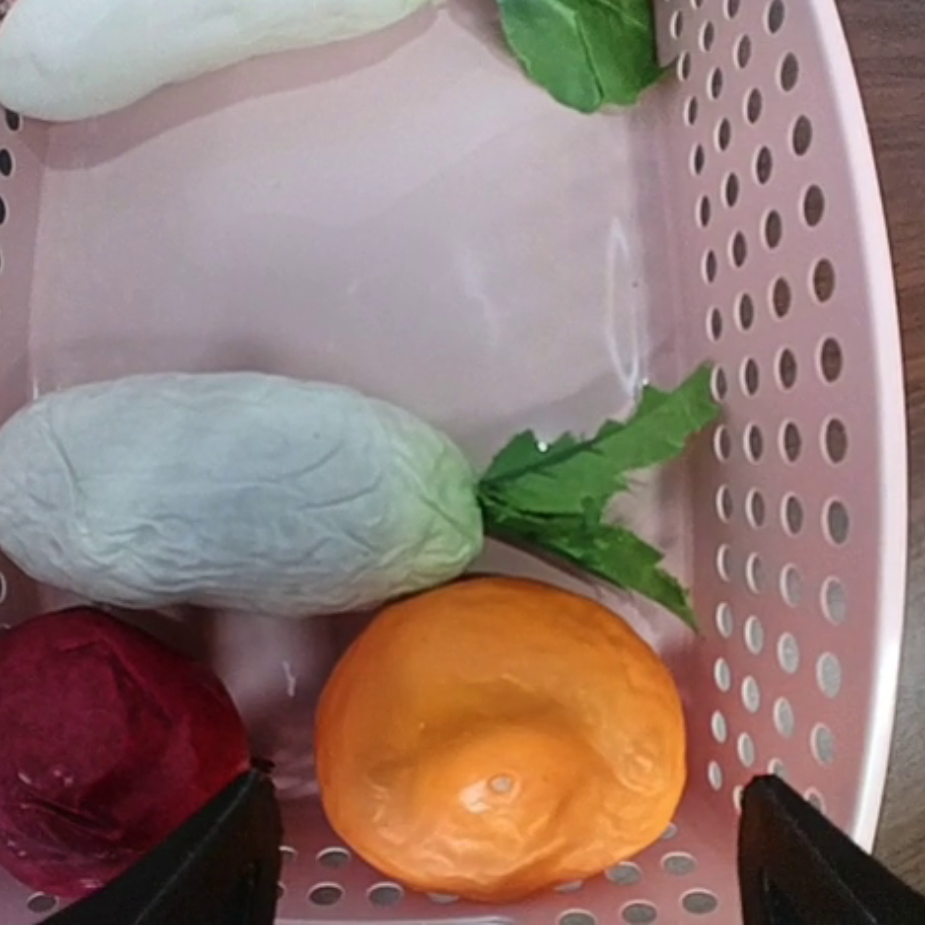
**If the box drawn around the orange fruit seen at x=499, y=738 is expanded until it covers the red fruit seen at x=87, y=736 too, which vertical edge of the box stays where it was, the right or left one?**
Right.

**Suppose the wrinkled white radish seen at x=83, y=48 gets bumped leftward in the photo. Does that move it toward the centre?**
No.

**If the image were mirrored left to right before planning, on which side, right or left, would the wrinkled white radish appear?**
Right.

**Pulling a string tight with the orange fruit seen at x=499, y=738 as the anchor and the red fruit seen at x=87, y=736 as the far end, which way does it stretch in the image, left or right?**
Left.

